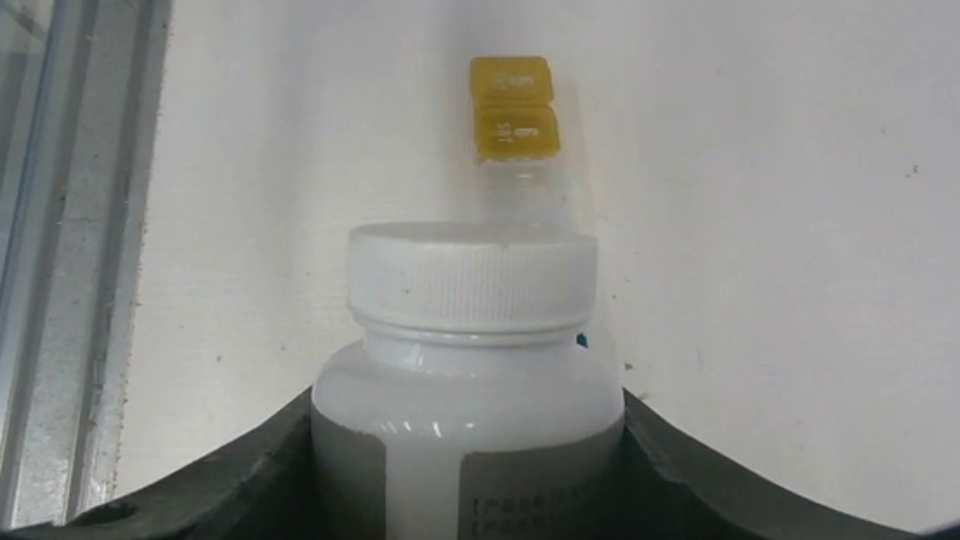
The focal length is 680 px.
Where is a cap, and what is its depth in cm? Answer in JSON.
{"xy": [419, 276], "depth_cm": 8.9}
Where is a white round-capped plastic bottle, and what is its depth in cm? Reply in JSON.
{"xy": [467, 421], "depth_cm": 8.8}
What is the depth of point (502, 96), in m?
0.336
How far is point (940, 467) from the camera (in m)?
0.321
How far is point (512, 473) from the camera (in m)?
0.089
